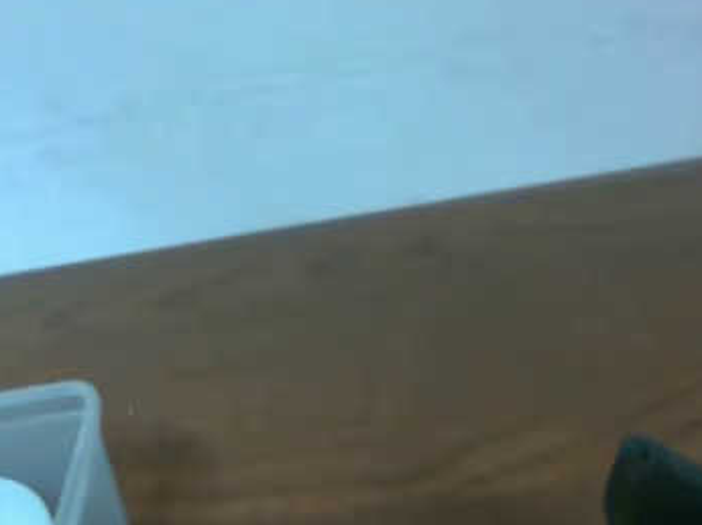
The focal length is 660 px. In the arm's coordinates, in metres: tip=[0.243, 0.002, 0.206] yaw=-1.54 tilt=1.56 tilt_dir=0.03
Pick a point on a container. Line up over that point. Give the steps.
Container: at (33, 426)
Where the gripper would land: below the image
Gap right in the image ≈ -0.153 m
Gap up in the image ≈ 0.181 m
Image right, in the arm's axes = (cos(yaw), sin(yaw)) = (cos(-1.54), sin(-1.54)) = (0.031, -1.000)
Image up, in the arm's axes = (-sin(yaw), cos(yaw)) = (1.000, 0.031)
Move = gap right × image right + gap up × image up = -0.153 × (0.031, -1.000) + 0.181 × (1.000, 0.031) = (0.176, 0.159) m
Goal = tip + move = (0.243, 0.002) + (0.176, 0.159) = (0.419, 0.161) m
Length of the move = √(0.176² + 0.159²) = 0.237 m
Lined up before the move (within 0.02 m)? 0.237 ≥ 0.02, so no
